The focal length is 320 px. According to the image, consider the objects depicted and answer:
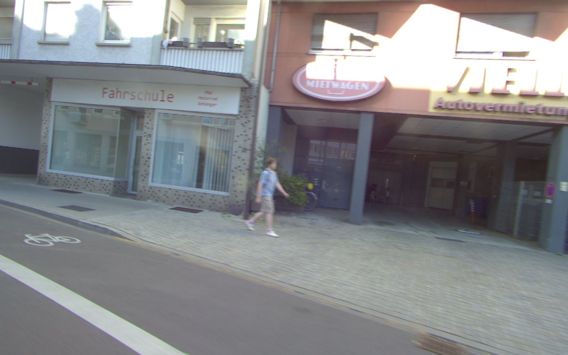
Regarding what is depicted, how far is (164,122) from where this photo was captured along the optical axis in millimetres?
10885

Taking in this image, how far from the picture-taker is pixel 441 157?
2199 centimetres

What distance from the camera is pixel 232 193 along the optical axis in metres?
9.68

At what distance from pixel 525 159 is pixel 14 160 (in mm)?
25555

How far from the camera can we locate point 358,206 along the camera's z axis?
1030cm

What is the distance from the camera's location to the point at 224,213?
952 cm

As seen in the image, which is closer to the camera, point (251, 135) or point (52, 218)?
point (52, 218)

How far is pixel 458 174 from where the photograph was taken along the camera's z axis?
707 inches

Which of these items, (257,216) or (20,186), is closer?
(257,216)

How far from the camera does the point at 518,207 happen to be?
11.1 metres

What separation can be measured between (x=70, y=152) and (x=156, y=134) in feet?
14.5

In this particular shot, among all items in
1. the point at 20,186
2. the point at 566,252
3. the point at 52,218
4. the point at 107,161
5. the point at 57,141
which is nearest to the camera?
the point at 52,218

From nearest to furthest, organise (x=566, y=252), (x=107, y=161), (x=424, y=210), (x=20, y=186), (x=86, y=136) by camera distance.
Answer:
(x=566, y=252) → (x=20, y=186) → (x=86, y=136) → (x=107, y=161) → (x=424, y=210)

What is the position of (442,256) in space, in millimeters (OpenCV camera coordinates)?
(3597, 1733, 7180)

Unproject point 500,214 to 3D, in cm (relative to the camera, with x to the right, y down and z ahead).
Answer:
(846, 140, 1249)

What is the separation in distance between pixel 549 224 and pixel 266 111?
912 cm

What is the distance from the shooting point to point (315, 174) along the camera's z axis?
1446 cm

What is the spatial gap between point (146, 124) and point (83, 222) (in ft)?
14.4

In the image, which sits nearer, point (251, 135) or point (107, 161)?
point (251, 135)

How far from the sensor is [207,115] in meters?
9.99

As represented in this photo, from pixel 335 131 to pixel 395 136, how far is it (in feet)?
9.04

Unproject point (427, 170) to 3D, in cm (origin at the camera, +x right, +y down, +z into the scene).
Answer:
(1024, -50, 2278)

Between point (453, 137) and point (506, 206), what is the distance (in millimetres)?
3220
